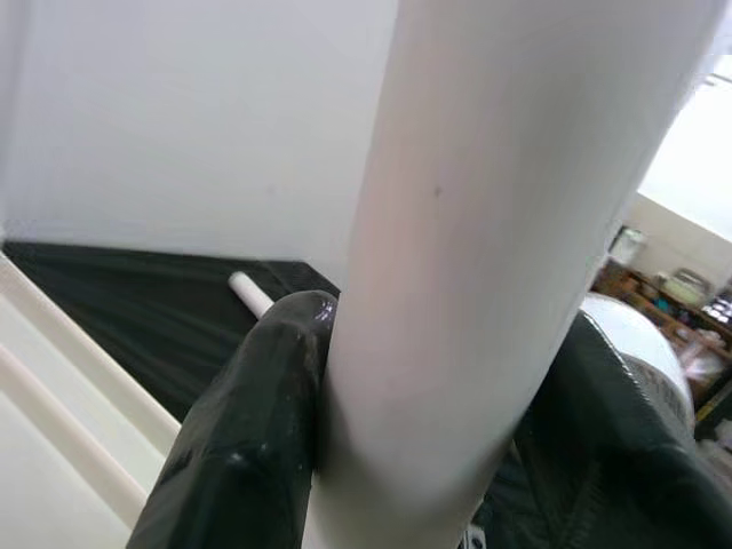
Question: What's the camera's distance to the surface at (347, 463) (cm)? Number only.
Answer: 6.9

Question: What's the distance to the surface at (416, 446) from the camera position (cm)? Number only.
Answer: 6.4

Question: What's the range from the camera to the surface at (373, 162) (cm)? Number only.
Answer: 5.9

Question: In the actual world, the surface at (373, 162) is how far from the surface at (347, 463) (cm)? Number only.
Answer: 4.3

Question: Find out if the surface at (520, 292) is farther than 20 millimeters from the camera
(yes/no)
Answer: yes

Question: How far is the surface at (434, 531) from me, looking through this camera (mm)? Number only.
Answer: 72

